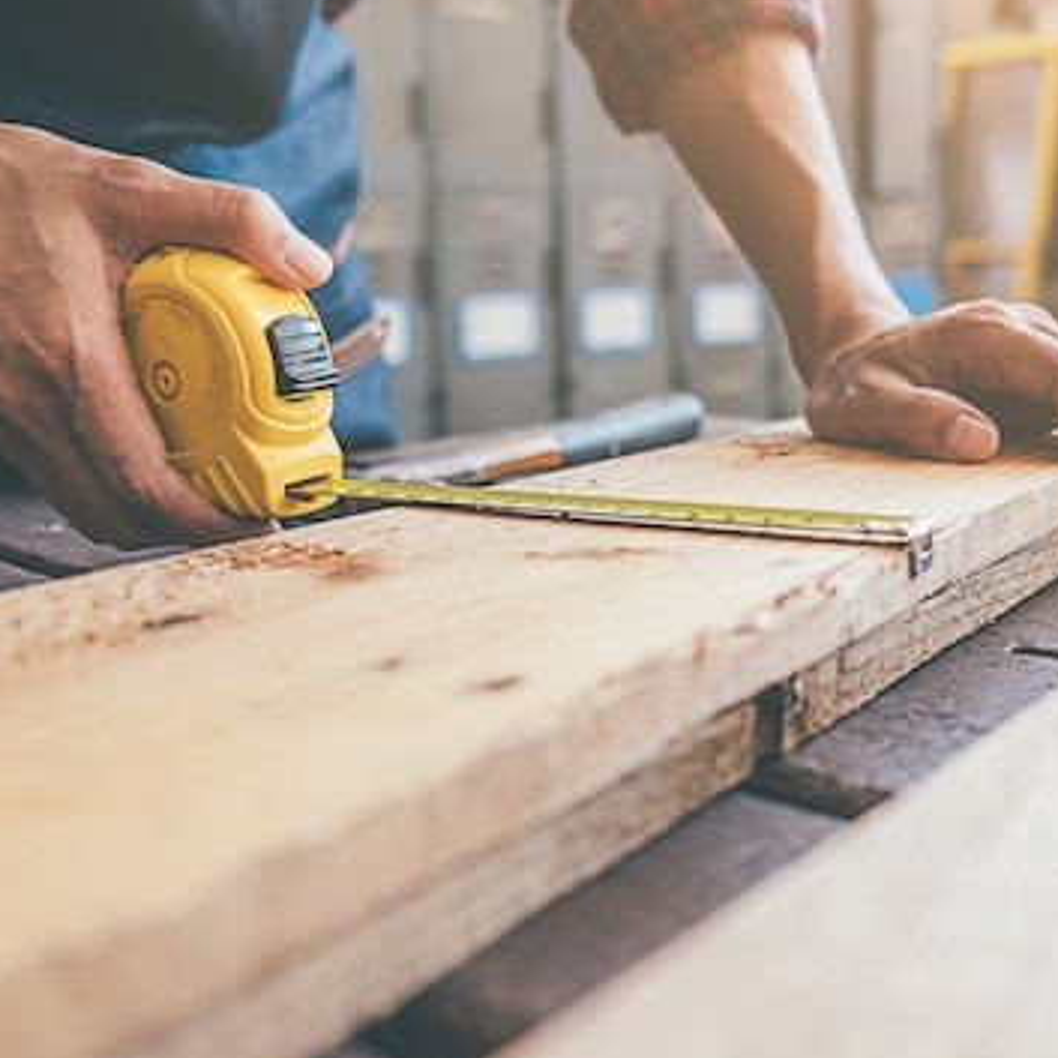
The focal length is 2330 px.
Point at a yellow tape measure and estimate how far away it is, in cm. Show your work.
Location: (286, 445)
Endpoints: (130, 349), (921, 570)
Size in the image = sqrt((921 - 130)^2 + (570 - 349)^2) = 821 px
True size: about 23.0 cm
Depth = focal length * true size / size in the image = 2330 * 23.0 / 821 = 65.3 cm
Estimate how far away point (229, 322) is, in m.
0.64
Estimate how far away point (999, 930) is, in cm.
43.1
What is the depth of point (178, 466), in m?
0.67
